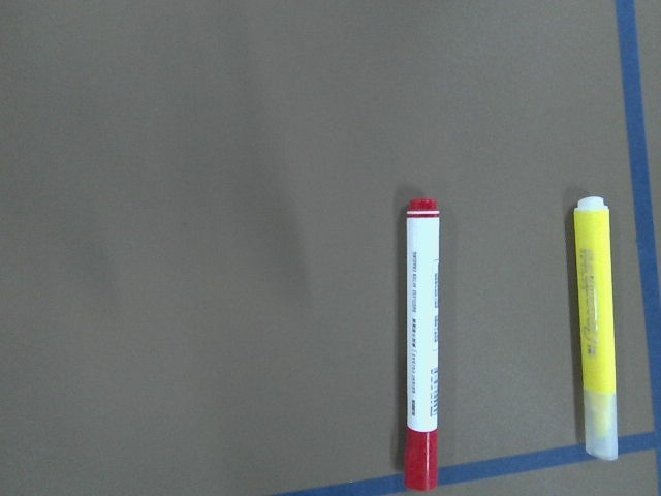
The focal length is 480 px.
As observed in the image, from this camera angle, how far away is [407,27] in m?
0.236

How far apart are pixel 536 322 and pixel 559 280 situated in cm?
2.5

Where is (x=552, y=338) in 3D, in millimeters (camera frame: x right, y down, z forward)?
(118, 47, 254)

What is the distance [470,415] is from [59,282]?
8.65 inches

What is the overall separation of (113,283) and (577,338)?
0.241 m

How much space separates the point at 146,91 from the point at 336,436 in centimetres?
19.7

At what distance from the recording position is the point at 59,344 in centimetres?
23.6

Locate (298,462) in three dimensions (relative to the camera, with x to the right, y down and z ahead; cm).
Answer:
(-1.6, 11.1, 25.0)

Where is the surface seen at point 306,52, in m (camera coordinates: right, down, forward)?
(-0.012, -0.096, 0.233)

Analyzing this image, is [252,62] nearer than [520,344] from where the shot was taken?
Yes

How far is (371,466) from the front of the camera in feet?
0.830

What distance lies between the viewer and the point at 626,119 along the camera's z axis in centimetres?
24.7

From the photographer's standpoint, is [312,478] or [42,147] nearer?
[42,147]

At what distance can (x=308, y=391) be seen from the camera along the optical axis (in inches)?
9.74

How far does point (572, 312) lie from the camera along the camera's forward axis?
254mm

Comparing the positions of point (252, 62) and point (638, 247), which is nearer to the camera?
point (252, 62)

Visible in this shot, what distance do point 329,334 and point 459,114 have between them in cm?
12.9

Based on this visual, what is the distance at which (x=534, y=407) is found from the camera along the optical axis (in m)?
0.257

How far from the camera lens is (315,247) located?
0.792ft

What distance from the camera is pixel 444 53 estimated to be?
238mm

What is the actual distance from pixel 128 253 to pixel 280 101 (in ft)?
0.345
